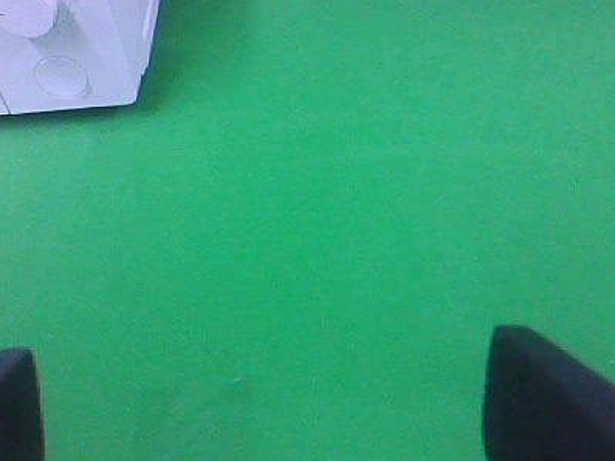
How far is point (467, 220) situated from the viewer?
0.471 meters

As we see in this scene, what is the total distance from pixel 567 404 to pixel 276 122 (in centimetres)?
44.0

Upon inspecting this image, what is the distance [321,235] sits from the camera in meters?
0.466

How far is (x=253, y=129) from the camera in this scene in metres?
0.527

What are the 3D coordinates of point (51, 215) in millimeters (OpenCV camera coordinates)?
(-162, -9, 481)

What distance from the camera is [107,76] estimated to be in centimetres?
50.2

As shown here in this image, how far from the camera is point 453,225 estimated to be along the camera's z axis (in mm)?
470

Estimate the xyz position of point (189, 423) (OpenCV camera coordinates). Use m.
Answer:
(-0.059, 0.097, 0.393)

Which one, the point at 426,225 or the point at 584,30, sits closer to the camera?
the point at 426,225

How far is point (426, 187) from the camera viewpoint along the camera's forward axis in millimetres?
489

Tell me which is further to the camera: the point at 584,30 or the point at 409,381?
the point at 584,30

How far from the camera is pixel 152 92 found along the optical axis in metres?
0.553

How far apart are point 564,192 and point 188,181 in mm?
233

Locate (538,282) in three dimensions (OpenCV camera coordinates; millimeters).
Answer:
(126, 28, 442)

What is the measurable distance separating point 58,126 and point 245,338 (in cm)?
22.4

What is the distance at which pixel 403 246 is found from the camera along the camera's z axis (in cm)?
46.0

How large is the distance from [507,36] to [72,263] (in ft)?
1.167

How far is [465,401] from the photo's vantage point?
15.65 inches

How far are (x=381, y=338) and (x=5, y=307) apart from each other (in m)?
0.214

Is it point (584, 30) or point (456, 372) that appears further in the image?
point (584, 30)

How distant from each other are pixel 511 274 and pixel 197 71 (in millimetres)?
269
